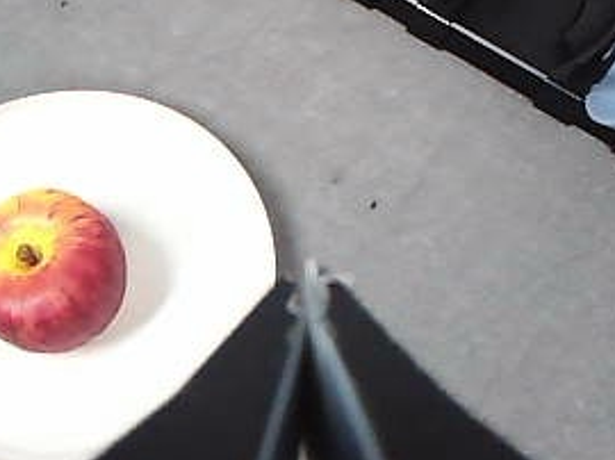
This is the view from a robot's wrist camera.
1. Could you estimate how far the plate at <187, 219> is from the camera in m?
0.532 metres
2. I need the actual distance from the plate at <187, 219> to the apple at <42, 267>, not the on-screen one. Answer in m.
0.099 metres
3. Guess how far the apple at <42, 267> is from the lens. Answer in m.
0.452 metres
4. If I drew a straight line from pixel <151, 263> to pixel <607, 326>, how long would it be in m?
0.232 metres
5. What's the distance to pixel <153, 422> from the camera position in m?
0.093 metres
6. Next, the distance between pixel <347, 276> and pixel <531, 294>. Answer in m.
0.095 metres
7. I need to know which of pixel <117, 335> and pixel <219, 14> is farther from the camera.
pixel <219, 14>
